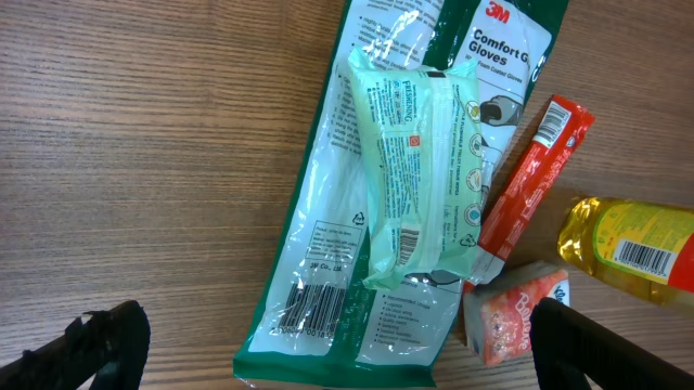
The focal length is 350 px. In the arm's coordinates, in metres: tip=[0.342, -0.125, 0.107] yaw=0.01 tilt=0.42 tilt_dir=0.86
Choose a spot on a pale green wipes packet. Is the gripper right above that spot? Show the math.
Pale green wipes packet: pixel (415, 104)
Going straight down, the gripper lands at: (293, 229)
Offset right in the image ≈ 0.060 m
Offset up in the image ≈ 0.067 m
Image right, in the arm's axes = (cos(yaw), sin(yaw)) = (cos(0.01), sin(0.01)) = (1.000, 0.010)
Image up, in the arm's axes = (-sin(yaw), cos(yaw)) = (-0.010, 1.000)
Move = offset right × image right + offset up × image up = 0.060 × (1.000, 0.010) + 0.067 × (-0.010, 1.000) = (0.059, 0.068) m
Target = tip + move = (0.342, -0.125) + (0.059, 0.068) = (0.401, -0.057) m
Length of the move = √(0.059² + 0.068²) = 0.090 m
Lined up (within 0.02 m)? 0.090 ≥ 0.02, so no
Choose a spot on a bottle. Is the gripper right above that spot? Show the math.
Bottle: pixel (625, 242)
Going straight down, the gripper lands at: (293, 229)
Offset right in the image ≈ 0.214 m
Offset up in the image ≈ -0.014 m
Image right, in the arm's axes = (cos(yaw), sin(yaw)) = (cos(0.01), sin(0.01)) = (1.000, 0.010)
Image up, in the arm's axes = (-sin(yaw), cos(yaw)) = (-0.010, 1.000)
Move = offset right × image right + offset up × image up = 0.214 × (1.000, 0.010) + (-0.014) × (-0.010, 1.000) = (0.214, -0.012) m
Target = tip + move = (0.342, -0.125) + (0.214, -0.012) = (0.556, -0.137) m
Length of the move = √(0.214² + (-0.012)²) = 0.214 m
Lined up (within 0.02 m)? 0.214 ≥ 0.02, so no
